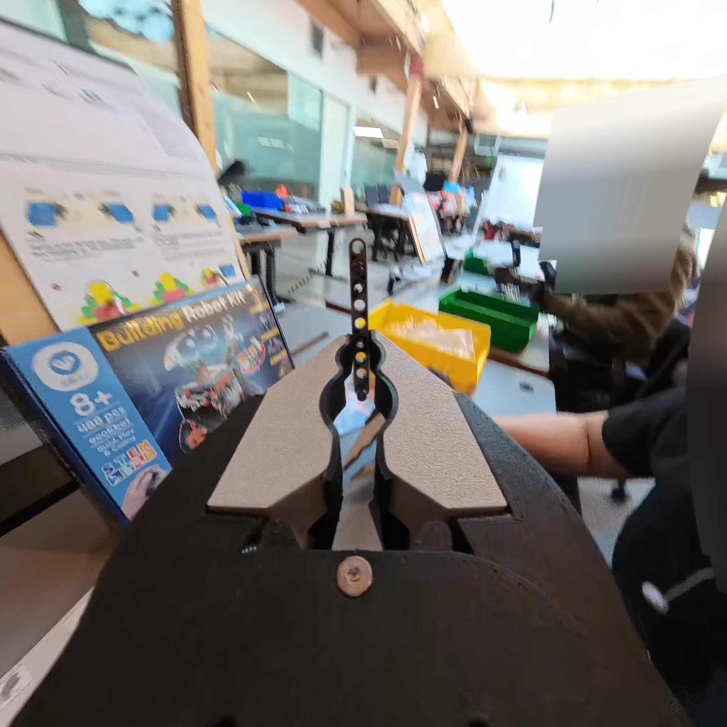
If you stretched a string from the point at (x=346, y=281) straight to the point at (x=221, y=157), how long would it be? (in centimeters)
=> Roughly 278.4 centimeters in a straight line.
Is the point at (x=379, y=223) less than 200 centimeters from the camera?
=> Nope
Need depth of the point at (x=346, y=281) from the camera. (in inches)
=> Looks like 144.2 inches.
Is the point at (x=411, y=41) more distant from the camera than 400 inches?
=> Nope
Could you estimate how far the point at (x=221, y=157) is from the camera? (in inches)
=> Roughly 172.2 inches.
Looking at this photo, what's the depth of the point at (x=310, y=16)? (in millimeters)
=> That's 4559 millimeters.
